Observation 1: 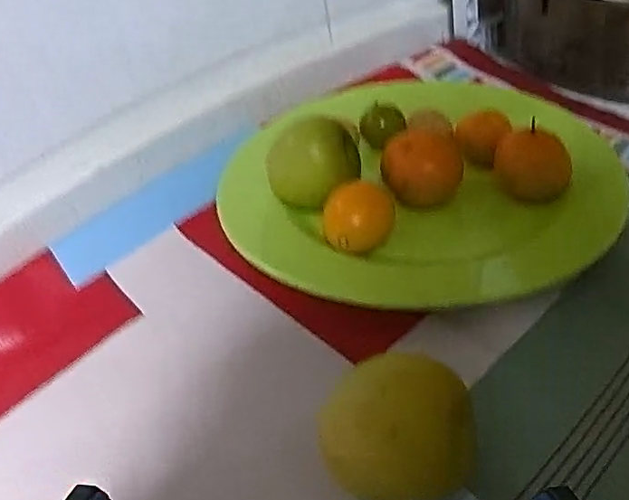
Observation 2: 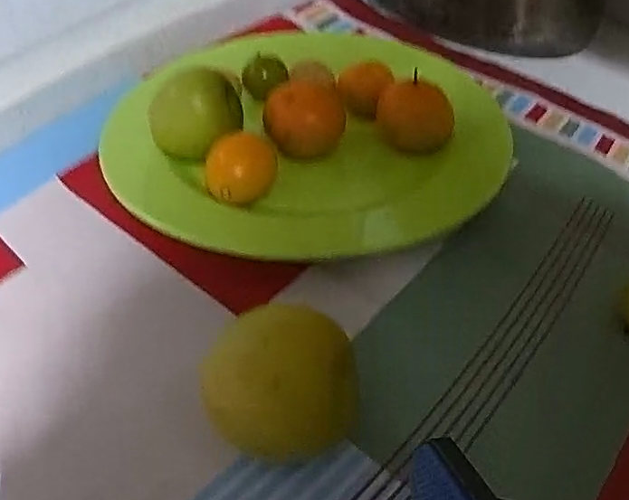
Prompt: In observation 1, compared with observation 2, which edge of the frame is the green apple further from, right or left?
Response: left

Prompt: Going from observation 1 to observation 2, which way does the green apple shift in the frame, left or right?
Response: left

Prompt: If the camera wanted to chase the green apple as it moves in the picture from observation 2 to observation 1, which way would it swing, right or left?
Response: right

